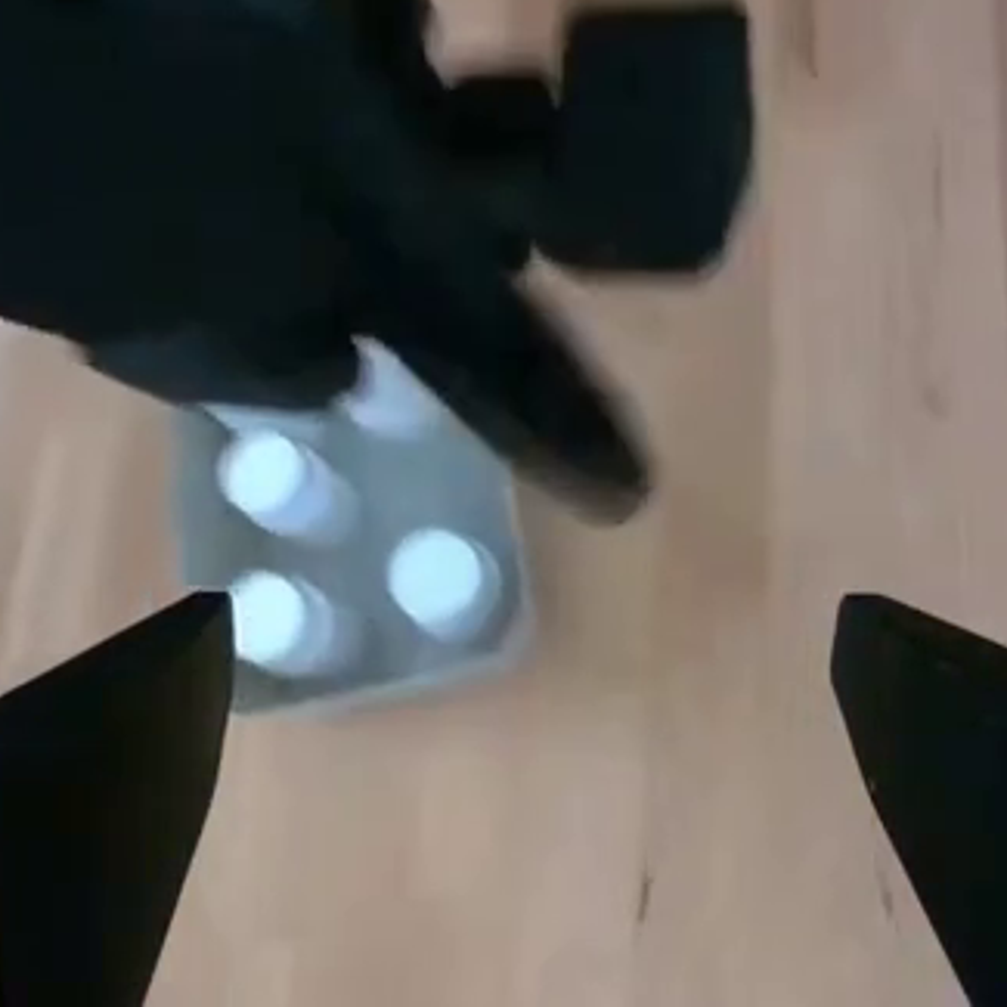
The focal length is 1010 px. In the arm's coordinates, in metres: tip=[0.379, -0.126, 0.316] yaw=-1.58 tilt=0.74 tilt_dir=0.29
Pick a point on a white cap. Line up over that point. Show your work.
White cap: at (444, 584)
Spot straight below the gripper: (646, 771)
Offset right in the picture ~ -0.065 m
Offset up in the picture ~ 0.065 m
Picture right, in the arm's axes = (cos(yaw), sin(yaw)) = (cos(-1.58), sin(-1.58)) = (-0.009, -1.000)
Picture up, in the arm's axes = (-sin(yaw), cos(yaw)) = (1.000, -0.009)
Move = offset right * picture right + offset up * picture up = -0.065 * (-0.009, -1.000) + 0.065 * (1.000, -0.009) = (0.066, 0.064) m
New position = tip + move = (0.379, -0.126) + (0.066, 0.064) = (0.445, -0.062) m
Distance to move = sqrt(0.066**2 + 0.064**2) = 0.092 m
Lined up already (within 0.02 m)? 0.092 >= 0.02, so no
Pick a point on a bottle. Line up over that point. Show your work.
Bottle: at (292, 630)
Spot straight below the gripper: (646, 771)
Offset right in the picture ~ -0.127 m
Offset up in the picture ~ 0.052 m
Picture right, in the arm's axes = (cos(yaw), sin(yaw)) = (cos(-1.58), sin(-1.58)) = (-0.009, -1.000)
Picture up, in the arm's axes = (-sin(yaw), cos(yaw)) = (1.000, -0.009)
Move = offset right * picture right + offset up * picture up = -0.127 * (-0.009, -1.000) + 0.052 * (1.000, -0.009) = (0.053, 0.127) m
New position = tip + move = (0.379, -0.126) + (0.053, 0.127) = (0.432, 0.001) m
Distance to move = sqrt(0.053**2 + 0.127**2) = 0.138 m
Lined up already (within 0.02 m)? 0.138 >= 0.02, so no
